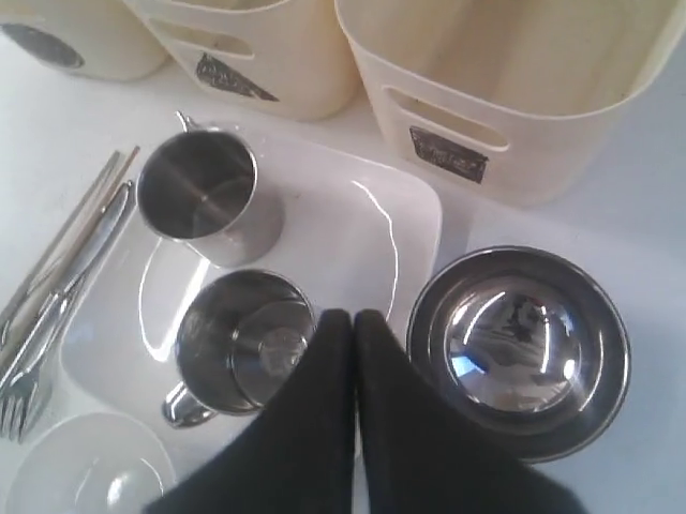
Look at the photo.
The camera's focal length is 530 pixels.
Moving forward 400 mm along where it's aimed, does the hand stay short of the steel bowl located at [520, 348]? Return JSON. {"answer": false}
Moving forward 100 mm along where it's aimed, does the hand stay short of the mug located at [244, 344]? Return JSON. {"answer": true}
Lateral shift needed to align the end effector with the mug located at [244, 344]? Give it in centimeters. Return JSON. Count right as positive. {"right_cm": -6}
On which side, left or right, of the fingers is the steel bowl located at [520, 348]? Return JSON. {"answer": "right"}
